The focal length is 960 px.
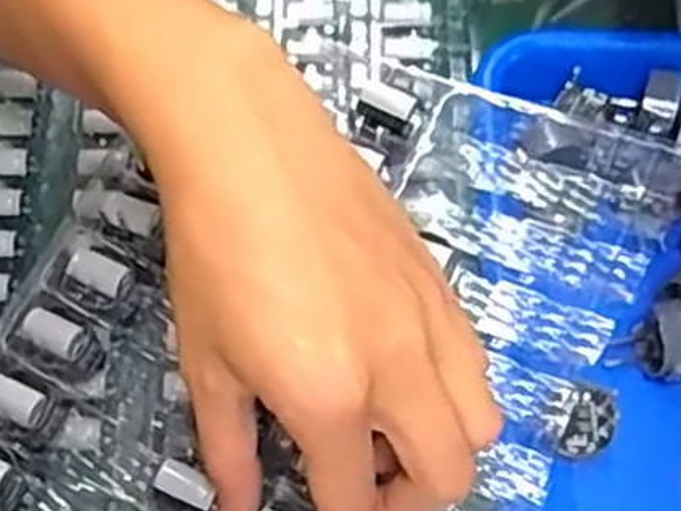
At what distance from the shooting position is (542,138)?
406 millimetres

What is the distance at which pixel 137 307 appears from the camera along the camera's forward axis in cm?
35.9

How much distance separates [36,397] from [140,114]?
0.373 ft

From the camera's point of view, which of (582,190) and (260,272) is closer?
(260,272)

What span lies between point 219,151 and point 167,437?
13.0cm

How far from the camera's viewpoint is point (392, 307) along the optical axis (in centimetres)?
26.6

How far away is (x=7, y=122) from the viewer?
16.14 inches

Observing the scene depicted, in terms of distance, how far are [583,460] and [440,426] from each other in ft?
0.343

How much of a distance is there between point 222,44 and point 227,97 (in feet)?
0.062

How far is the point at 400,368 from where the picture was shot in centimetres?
26.4

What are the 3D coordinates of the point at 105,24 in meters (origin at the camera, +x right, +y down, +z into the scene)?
(-0.068, -0.066, 0.280)

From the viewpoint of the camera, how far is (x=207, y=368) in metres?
0.273

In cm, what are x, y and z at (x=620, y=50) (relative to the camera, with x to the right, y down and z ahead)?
(11.6, -8.4, 43.1)

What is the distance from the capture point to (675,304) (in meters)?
0.373

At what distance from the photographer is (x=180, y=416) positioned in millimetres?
350

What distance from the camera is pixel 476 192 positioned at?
0.389m

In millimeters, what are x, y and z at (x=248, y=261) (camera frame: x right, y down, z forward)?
(-25, 2, 256)

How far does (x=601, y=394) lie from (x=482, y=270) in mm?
63

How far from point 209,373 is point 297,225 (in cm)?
5.0
